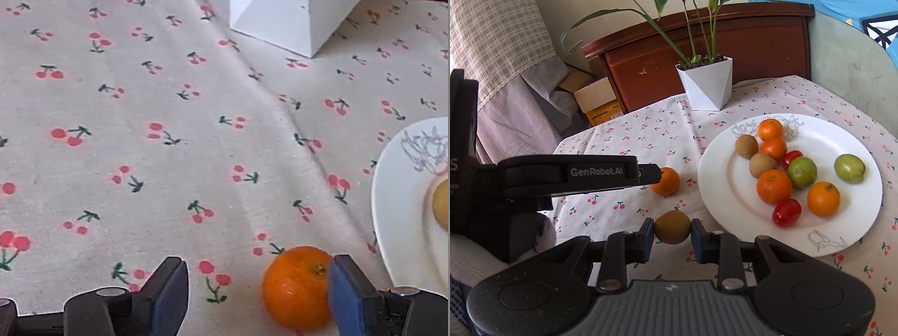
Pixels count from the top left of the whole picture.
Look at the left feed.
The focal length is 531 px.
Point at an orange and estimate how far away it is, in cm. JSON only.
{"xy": [297, 288], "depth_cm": 17.8}
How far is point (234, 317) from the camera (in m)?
0.185
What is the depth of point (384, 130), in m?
0.303
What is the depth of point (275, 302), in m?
0.180
